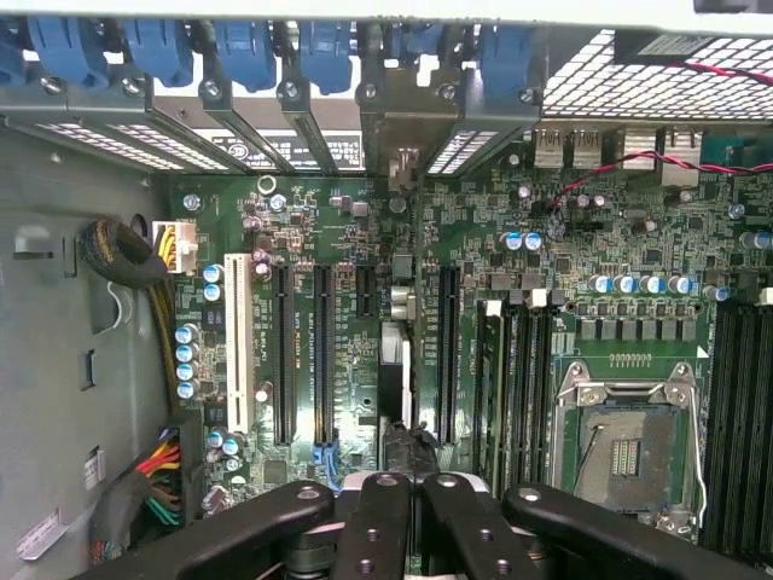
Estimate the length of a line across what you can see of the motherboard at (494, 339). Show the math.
True size ~ 27.3 cm
Edges: (177, 322), (713, 352)
Size in pixels = sqrt((713 - 177)**2 + (352 - 322)**2) = 537 px
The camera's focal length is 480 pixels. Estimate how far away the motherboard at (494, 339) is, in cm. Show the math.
Depth = focal length * true size / size in pixels = 480 * 27.3 / 537 = 24.4 cm
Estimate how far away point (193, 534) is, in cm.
8.4
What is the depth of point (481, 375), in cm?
24.2
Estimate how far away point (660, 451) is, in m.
0.246
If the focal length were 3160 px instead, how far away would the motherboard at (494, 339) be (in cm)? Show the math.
Depth = focal length * true size / size in pixels = 3160 * 27.3 / 537 = 160.6 cm
